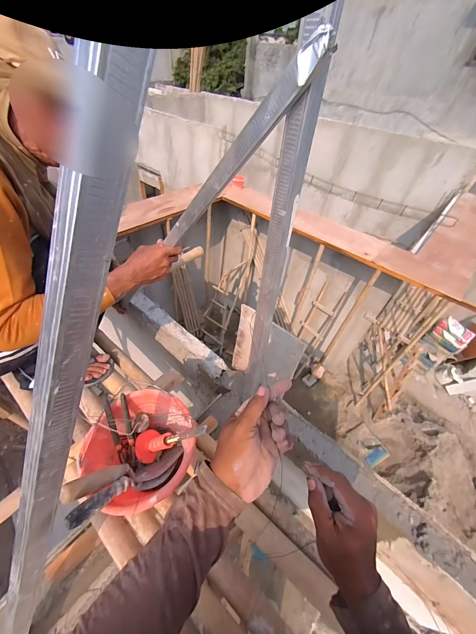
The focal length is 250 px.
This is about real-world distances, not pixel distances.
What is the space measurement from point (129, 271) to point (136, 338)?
90.7 centimetres

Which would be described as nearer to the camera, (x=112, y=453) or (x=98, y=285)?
(x=98, y=285)

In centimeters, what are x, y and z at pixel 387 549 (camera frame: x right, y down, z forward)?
(46.0, 71.6, 77.8)

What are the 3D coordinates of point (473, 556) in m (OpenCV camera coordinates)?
(0.618, 0.630, 0.665)

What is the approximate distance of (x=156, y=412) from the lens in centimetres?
68.0

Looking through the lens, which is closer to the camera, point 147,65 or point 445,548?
point 147,65

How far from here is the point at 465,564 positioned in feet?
2.15

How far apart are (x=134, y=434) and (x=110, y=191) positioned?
0.63 m

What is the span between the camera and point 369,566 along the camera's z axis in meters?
0.30

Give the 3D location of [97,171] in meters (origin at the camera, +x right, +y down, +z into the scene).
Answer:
(-0.089, -0.092, 0.159)

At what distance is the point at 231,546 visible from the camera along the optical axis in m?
0.57

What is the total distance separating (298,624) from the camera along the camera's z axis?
3.032ft

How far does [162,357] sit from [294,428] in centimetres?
73.2

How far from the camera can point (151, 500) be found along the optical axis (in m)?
0.49

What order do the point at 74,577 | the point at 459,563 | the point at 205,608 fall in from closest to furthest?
the point at 205,608
the point at 74,577
the point at 459,563

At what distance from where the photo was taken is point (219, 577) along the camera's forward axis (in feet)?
1.77

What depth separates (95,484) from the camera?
1.599 ft

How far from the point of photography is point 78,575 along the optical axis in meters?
0.60

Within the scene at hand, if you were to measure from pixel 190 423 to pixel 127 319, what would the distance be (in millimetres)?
920

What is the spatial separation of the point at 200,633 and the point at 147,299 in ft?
3.49

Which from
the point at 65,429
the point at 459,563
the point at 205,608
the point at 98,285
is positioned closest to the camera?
the point at 98,285

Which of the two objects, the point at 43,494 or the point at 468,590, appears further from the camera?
the point at 468,590

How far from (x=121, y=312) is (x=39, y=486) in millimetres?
1103
